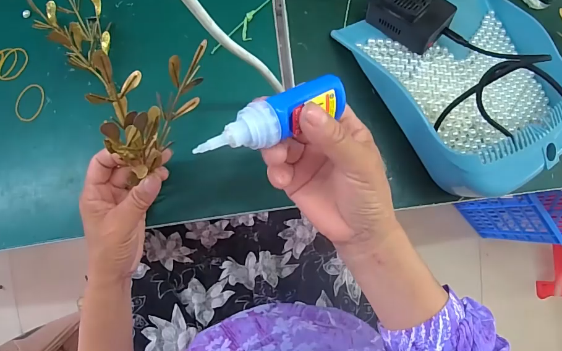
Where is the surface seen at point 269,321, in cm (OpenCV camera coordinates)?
(-1.5, 16.3, 40.6)

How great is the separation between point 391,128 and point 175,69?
0.23m

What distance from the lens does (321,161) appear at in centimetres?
27.2

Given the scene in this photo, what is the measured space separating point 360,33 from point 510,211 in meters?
0.83

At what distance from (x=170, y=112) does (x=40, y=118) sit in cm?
19.5

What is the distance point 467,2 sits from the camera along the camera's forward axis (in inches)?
16.86

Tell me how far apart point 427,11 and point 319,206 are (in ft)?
0.83

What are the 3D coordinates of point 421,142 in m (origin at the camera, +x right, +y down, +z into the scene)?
(0.136, -0.034, 0.351)

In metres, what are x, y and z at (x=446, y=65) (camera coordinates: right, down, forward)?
(0.183, -0.129, 0.390)

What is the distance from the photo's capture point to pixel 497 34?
420 mm

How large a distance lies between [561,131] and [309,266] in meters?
0.39

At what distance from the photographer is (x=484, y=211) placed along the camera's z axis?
3.575 ft

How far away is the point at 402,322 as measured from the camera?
27.8 cm

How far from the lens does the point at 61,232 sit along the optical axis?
349 mm

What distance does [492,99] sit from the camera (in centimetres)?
39.1

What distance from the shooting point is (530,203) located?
0.82 metres

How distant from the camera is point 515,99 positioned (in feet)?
1.30
